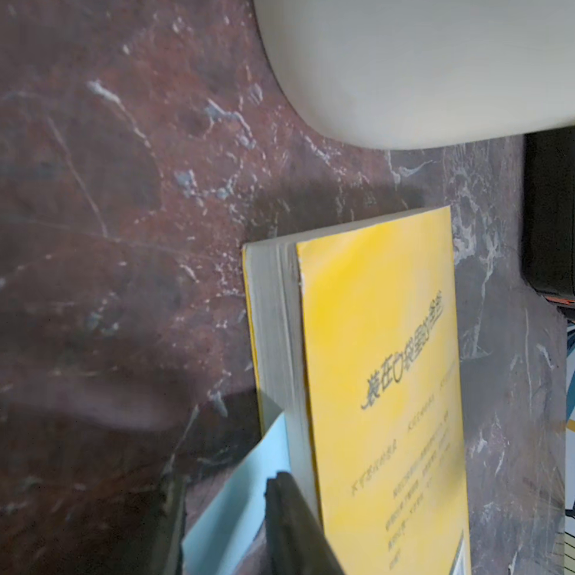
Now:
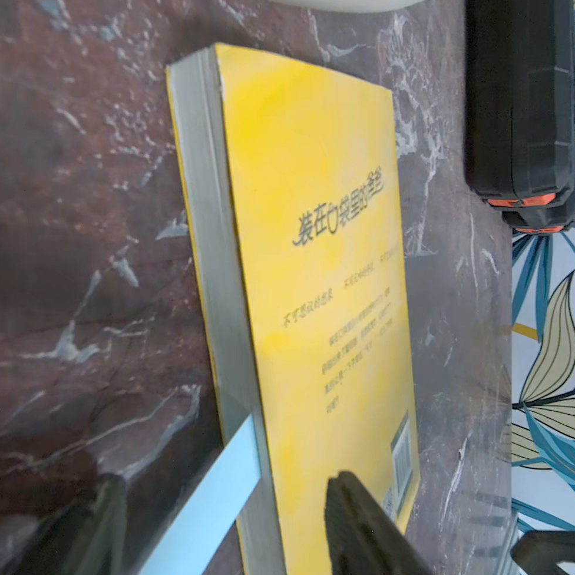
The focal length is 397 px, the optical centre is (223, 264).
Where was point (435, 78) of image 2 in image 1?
[494, 180]
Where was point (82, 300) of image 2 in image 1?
[182, 433]
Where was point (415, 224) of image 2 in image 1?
[471, 327]
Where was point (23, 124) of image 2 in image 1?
[154, 281]
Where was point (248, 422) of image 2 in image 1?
hidden
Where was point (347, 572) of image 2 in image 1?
on the gripper
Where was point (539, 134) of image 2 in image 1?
out of view
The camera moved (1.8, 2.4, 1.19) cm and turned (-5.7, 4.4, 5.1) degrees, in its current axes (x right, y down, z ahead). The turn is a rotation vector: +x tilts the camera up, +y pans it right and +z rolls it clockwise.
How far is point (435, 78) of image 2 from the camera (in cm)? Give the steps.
Match in image 1: (494, 180)
Lens distortion: small, but non-square pixels can throw off triangulation
Depth by eye ≈ 31.7 cm
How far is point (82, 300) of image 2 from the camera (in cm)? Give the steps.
Match in image 1: (182, 433)
Lens distortion: small, but non-square pixels can throw off triangulation
Depth by eye ≈ 9.3 cm
